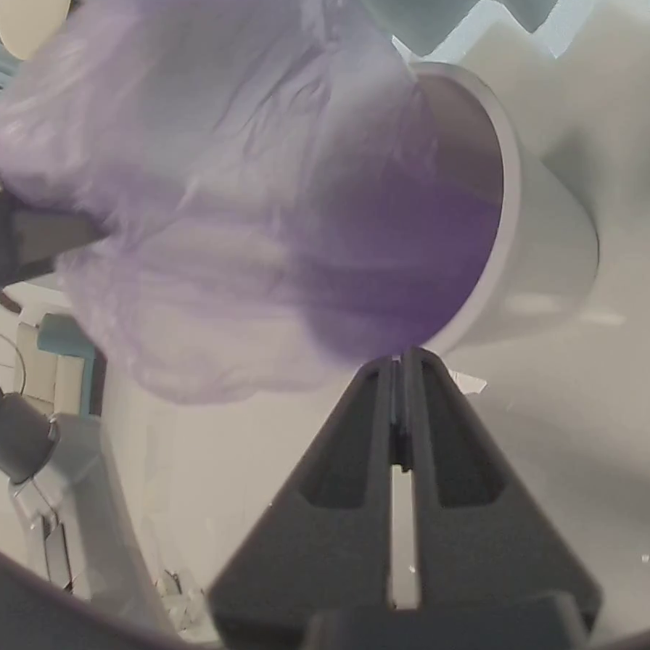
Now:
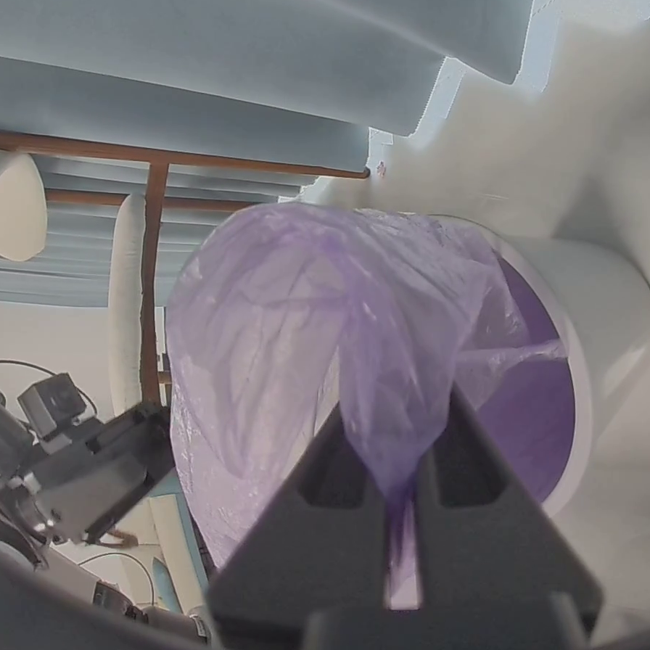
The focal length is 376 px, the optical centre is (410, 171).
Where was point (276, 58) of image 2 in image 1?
out of view
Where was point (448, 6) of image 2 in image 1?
out of view
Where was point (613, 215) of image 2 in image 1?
[585, 171]
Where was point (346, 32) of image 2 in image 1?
out of view
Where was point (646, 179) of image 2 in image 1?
[626, 148]
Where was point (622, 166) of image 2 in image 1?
[608, 131]
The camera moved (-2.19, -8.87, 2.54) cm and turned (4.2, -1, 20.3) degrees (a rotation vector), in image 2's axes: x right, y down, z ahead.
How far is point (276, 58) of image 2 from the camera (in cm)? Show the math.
Same point in image 1: out of view, so can't triangulate
Estimated depth ≈ 44.2 cm
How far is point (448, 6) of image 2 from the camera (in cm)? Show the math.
Same point in image 1: out of view, so can't triangulate
Estimated depth ≈ 37.5 cm
